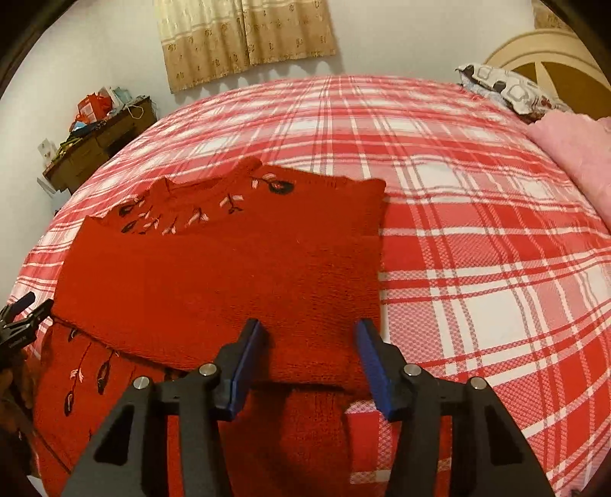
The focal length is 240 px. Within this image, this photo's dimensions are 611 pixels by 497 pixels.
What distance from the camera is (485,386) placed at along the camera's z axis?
56mm

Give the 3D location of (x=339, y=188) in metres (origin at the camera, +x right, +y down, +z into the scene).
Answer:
(0.028, -0.065, 0.197)

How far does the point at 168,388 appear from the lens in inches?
2.48

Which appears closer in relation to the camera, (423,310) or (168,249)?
(423,310)

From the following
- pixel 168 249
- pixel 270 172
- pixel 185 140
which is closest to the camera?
pixel 168 249

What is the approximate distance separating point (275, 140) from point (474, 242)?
11.44 inches

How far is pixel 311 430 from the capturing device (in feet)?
0.282

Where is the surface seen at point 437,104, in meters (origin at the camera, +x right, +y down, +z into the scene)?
(0.314, -0.384, 0.407)

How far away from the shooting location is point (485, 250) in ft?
0.488

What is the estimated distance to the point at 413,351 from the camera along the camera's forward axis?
11.6 cm

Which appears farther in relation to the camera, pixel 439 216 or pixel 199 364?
pixel 439 216

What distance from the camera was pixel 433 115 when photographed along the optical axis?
346 millimetres

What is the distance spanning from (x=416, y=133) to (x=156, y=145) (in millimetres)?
615

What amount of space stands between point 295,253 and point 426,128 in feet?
1.064

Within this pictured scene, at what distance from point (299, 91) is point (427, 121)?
0.460m

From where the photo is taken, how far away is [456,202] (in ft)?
0.605

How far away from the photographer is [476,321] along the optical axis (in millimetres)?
117

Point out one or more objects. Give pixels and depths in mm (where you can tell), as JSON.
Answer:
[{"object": "pink fluffy blanket", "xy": [576, 152]}, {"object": "neckline", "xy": [219, 185], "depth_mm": 238}]
